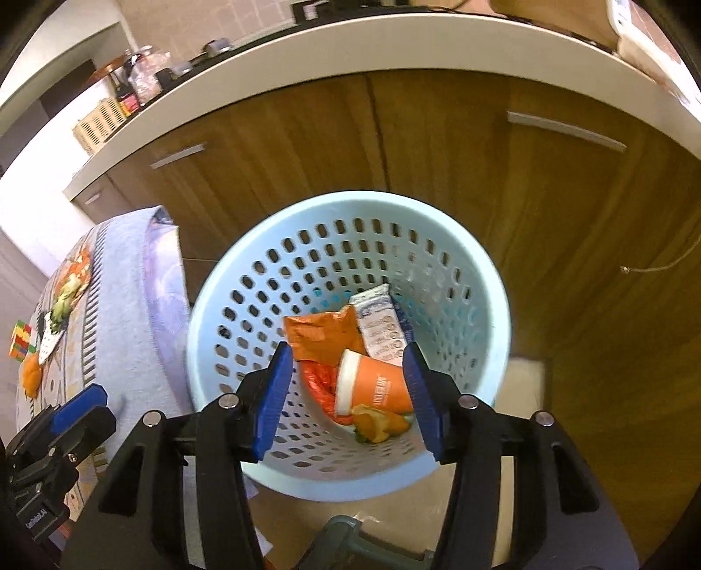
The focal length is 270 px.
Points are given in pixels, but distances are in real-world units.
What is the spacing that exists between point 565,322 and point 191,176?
767 millimetres

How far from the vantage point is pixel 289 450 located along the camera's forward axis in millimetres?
201

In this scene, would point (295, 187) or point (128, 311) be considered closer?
point (128, 311)

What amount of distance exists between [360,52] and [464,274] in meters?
0.211

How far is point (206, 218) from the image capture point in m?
0.457

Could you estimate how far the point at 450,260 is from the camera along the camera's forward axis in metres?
0.232

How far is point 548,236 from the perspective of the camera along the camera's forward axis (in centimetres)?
28.8

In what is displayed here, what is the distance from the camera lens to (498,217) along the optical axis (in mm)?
297

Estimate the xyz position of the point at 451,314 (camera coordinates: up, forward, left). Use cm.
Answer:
(-3.0, 26.7, -10.5)

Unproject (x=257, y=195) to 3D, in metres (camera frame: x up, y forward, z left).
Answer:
(0.135, 0.377, 0.139)

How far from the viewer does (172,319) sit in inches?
7.93

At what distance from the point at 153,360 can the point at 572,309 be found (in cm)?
62.8

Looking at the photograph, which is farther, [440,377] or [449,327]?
[449,327]

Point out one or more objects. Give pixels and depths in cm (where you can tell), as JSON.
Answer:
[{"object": "orange paper cup", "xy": [373, 386], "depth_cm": 30.6}, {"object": "small milk carton", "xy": [381, 325], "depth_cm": 33.6}, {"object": "light blue perforated basket", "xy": [460, 246], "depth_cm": 20.8}, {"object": "orange snack bag", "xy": [316, 338], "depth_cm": 34.7}, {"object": "colourful cube", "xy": [22, 347]}, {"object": "orange peel", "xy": [379, 423], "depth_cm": 27.7}]

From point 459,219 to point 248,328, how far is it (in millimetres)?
294

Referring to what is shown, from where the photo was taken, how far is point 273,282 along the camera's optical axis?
12.61 inches

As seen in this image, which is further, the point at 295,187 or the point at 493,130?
the point at 295,187

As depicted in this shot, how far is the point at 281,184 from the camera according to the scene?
13.64 inches
